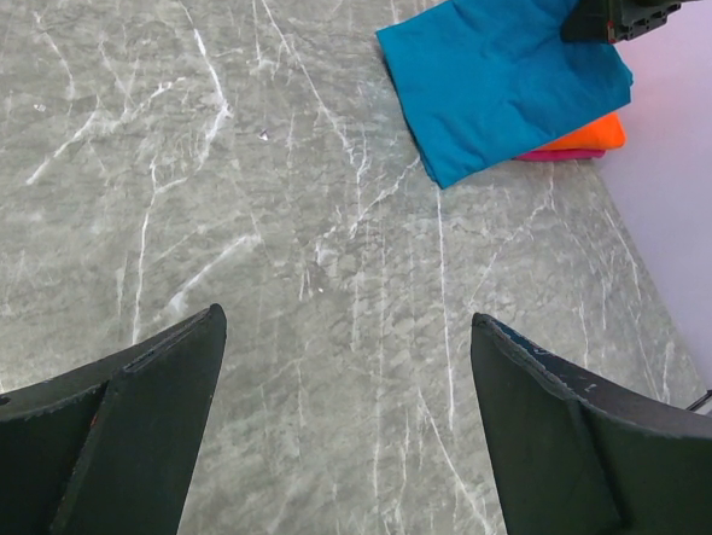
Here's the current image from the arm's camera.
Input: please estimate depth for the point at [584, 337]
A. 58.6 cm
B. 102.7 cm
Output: A. 58.6 cm
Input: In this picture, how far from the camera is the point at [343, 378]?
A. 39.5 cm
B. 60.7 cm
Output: A. 39.5 cm
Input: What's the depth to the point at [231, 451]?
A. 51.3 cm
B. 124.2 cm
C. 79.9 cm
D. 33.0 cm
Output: D. 33.0 cm
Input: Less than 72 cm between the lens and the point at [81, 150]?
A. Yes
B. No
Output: A. Yes
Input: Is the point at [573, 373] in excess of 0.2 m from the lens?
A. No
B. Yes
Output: A. No
